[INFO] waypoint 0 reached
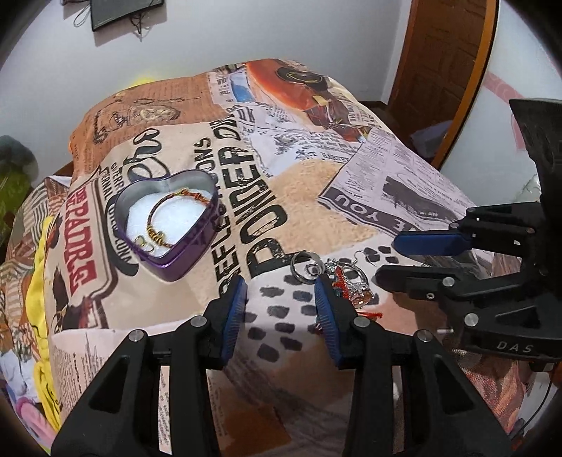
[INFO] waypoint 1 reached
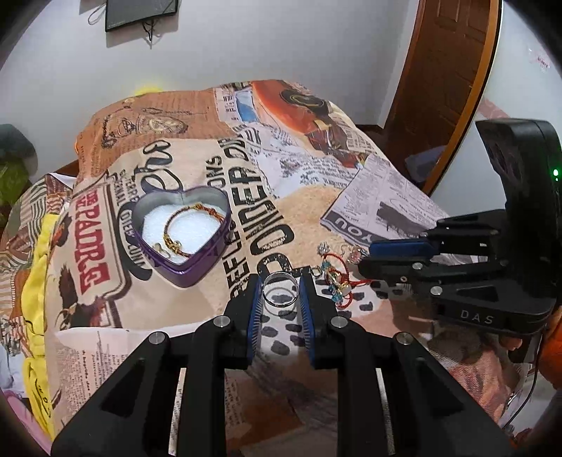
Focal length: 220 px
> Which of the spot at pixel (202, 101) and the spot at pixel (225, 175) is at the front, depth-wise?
spot at pixel (225, 175)
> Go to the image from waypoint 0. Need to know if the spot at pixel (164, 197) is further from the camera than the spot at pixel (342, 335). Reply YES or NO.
YES
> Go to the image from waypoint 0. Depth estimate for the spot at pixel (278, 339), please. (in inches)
4.0
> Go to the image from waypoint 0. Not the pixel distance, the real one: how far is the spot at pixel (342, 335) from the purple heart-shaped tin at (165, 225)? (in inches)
6.1
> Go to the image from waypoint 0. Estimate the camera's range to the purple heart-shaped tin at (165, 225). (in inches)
6.4
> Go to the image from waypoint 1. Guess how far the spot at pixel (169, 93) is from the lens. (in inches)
20.1
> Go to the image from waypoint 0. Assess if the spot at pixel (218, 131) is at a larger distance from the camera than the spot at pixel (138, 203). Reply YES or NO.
YES
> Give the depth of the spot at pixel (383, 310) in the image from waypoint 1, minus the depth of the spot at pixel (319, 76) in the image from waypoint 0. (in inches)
-15.7
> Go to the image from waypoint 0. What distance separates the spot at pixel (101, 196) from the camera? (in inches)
7.3
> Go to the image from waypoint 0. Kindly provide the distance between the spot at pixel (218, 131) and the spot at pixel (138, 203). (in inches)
5.7
